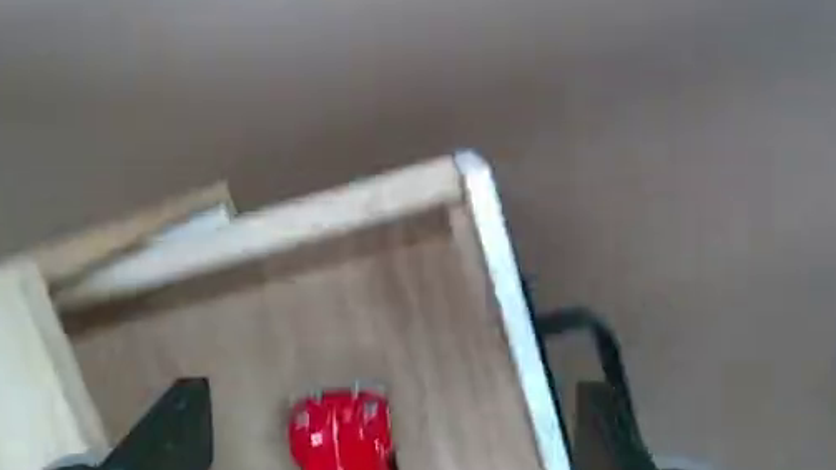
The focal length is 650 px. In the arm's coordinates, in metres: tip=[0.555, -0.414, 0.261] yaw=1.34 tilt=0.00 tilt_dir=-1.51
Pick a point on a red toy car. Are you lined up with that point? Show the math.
Red toy car: pixel (338, 427)
Going straight down, the gripper lands at: (420, 252)
Offset right in the image ≈ -0.036 m
Offset up in the image ≈ -0.076 m
Image right, in the arm's axes = (cos(yaw), sin(yaw)) = (cos(1.34), sin(1.34)) = (0.229, 0.973)
Image up, in the arm's axes = (-sin(yaw), cos(yaw)) = (-0.973, 0.229)
Move = offset right × image right + offset up × image up = -0.036 × (0.229, 0.973) + (-0.076) × (-0.973, 0.229) = (0.066, -0.052) m
Target = tip + move = (0.555, -0.414) + (0.066, -0.052) = (0.621, -0.466) m
Distance to move = √(0.066² + (-0.052)²) = 0.084 m
Lined up (within 0.02 m)? 0.084 ≥ 0.02, so no
